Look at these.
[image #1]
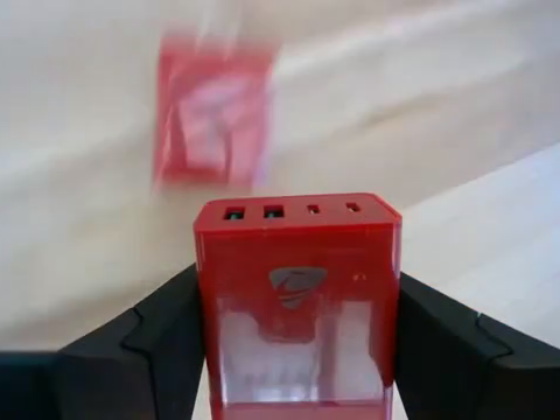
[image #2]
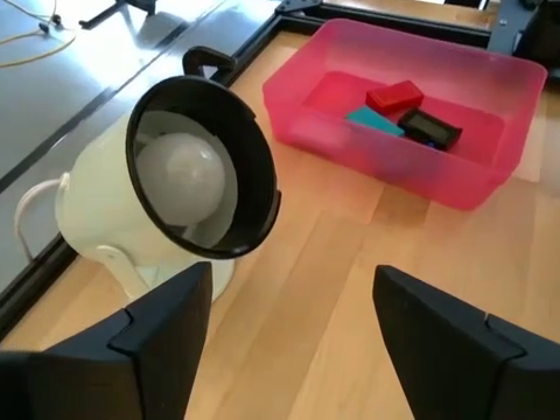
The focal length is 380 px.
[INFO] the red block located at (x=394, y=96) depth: 47 centimetres
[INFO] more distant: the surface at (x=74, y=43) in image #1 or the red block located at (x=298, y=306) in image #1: the surface at (x=74, y=43) in image #1
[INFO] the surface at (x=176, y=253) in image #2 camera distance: 20 centimetres
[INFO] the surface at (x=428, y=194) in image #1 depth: 21 centimetres
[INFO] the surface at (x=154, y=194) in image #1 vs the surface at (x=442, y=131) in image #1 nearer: the surface at (x=154, y=194) in image #1
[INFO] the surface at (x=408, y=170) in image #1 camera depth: 21 centimetres
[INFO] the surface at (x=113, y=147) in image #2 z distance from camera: 20 centimetres
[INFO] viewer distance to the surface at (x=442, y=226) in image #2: 37 centimetres
